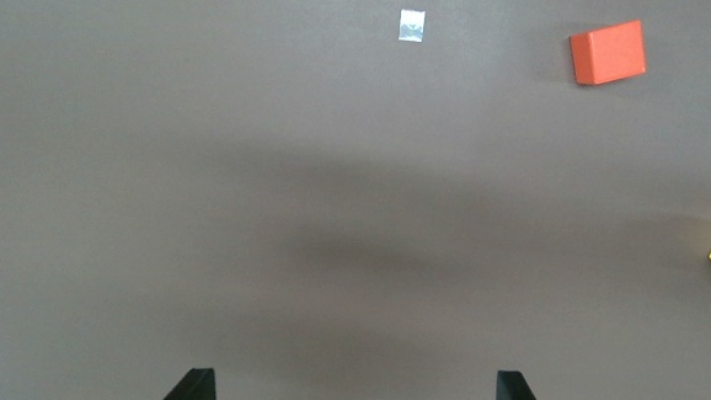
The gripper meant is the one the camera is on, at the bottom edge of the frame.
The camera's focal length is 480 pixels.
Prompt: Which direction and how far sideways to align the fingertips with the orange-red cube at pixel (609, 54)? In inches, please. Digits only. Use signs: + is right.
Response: +8.6

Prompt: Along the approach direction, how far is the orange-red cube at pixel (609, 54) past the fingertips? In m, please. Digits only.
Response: 0.300

